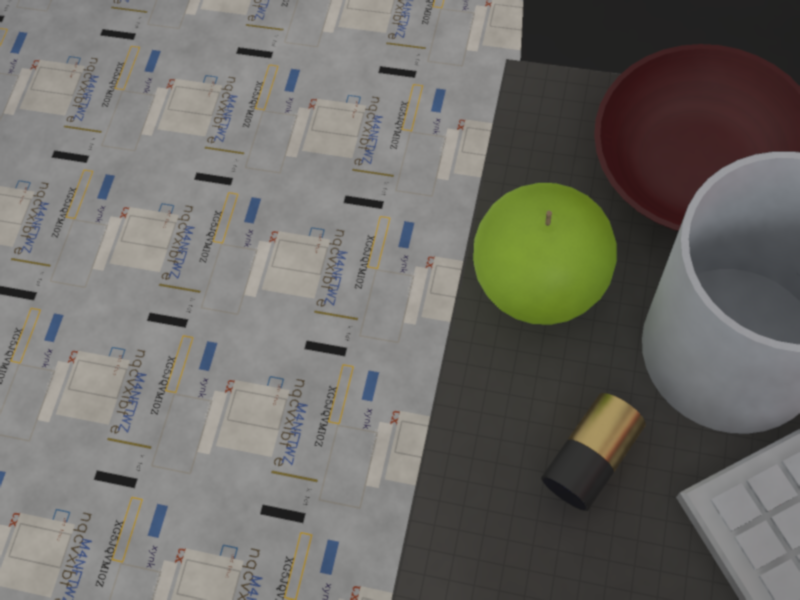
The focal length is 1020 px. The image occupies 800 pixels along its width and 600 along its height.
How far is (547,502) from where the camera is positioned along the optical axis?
19.03 inches

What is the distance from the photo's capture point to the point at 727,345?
1.332 ft

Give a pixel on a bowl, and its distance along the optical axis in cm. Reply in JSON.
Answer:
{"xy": [691, 123], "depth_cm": 55.4}

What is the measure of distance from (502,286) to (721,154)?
15.8cm

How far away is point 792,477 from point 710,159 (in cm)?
17.6

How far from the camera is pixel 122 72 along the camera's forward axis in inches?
68.99

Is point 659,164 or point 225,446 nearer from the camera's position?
point 659,164

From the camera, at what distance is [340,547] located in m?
1.403

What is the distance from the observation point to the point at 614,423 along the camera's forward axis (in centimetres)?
46.9

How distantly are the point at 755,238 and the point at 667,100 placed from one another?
109 millimetres

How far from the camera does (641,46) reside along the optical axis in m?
0.771

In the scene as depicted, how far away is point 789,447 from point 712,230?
0.106m

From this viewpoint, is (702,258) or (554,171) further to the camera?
(554,171)

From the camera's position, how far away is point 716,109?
0.555m

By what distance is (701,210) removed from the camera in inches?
17.16

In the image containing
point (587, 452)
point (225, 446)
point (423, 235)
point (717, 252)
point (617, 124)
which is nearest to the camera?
point (587, 452)

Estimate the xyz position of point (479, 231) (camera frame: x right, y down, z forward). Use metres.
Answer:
(0.038, -0.033, 0.492)

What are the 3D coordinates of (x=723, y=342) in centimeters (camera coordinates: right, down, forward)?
(12.9, 1.7, 40.7)
